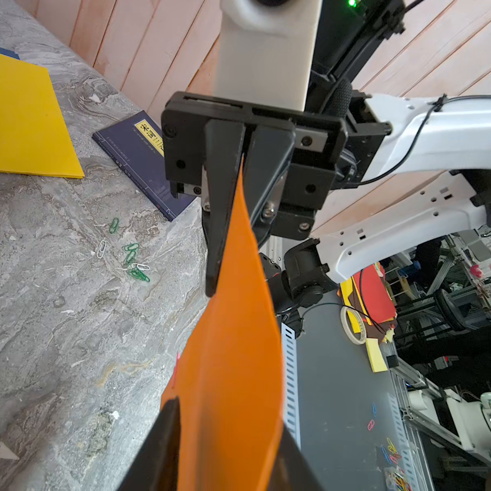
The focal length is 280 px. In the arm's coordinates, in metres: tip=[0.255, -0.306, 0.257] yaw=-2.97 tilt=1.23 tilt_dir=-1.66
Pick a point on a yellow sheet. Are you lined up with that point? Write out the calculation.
Yellow sheet: pixel (0, 127)
Going straight down, the gripper lands at: (63, 457)
Gap right in the picture ≈ -0.184 m
Gap up in the picture ≈ 0.320 m
Picture right, in the arm's axes = (cos(yaw), sin(yaw)) = (cos(-2.97), sin(-2.97)) = (-0.985, -0.171)
Picture up, in the arm's axes = (-sin(yaw), cos(yaw)) = (0.171, -0.985)
Move = gap right × picture right + gap up × picture up = -0.184 × (-0.985, -0.171) + 0.320 × (0.171, -0.985) = (0.236, -0.284) m
New position = tip + move = (0.255, -0.306) + (0.236, -0.284) = (0.491, -0.590) m
Length of the move = √(0.236² + (-0.284)²) = 0.369 m
Lined up (within 0.02 m)? 0.369 ≥ 0.02, so no
